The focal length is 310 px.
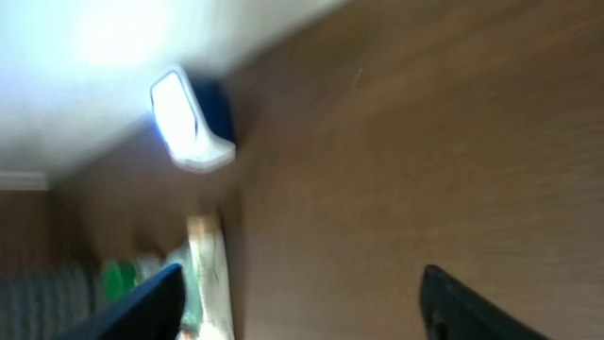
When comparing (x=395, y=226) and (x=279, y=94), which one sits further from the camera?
(x=279, y=94)

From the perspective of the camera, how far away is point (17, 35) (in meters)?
0.348

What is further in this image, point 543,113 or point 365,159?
point 365,159

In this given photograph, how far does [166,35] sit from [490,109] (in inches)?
14.87

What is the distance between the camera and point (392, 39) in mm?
334

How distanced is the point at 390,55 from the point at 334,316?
0.988 ft

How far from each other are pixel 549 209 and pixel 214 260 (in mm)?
388

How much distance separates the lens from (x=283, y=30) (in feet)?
1.370

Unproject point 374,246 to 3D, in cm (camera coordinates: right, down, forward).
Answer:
(8.1, 8.3, 33.0)

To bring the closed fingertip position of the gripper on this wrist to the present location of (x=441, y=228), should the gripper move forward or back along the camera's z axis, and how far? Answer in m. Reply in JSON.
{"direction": "forward", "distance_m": 0.199}

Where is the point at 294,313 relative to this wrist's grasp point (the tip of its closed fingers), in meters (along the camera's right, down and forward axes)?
(-0.005, 0.146, 0.289)

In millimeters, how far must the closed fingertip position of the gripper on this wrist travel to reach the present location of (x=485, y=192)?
246

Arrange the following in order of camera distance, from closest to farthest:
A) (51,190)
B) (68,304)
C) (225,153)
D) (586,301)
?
(586,301), (225,153), (68,304), (51,190)

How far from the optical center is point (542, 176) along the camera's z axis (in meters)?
0.252

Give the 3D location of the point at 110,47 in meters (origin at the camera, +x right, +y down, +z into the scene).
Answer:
(-0.243, -0.157, 0.392)

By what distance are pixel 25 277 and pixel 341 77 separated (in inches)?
26.73

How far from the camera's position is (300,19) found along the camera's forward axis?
40.0 centimetres

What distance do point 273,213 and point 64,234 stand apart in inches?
30.01

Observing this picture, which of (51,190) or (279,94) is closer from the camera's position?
(279,94)

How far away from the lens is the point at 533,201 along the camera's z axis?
0.253 meters

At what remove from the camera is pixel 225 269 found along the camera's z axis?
45.0 centimetres

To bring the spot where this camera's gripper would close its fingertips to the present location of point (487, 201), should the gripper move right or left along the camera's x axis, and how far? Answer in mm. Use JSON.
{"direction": "right", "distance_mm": 169}

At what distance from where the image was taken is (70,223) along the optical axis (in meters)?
0.827

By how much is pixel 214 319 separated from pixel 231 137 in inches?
10.19

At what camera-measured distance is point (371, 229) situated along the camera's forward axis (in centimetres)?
33.4

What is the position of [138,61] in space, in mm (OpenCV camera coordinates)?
(-227, -151, 429)

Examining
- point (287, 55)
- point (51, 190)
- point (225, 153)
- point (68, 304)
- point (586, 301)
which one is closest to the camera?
point (586, 301)
